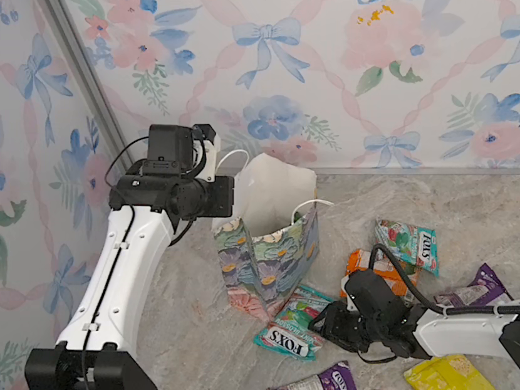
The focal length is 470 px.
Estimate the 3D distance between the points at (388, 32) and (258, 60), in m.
0.286
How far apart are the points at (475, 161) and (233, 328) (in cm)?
76.5
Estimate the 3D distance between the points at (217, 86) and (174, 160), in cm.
50.2
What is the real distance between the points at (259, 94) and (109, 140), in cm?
39.0
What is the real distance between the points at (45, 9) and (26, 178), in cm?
32.7
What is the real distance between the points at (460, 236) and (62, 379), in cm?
87.2
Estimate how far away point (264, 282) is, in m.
0.857
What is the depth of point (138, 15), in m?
0.944
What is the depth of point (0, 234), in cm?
76.1
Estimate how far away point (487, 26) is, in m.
0.969
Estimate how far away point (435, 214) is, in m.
1.149
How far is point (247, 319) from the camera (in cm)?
96.6
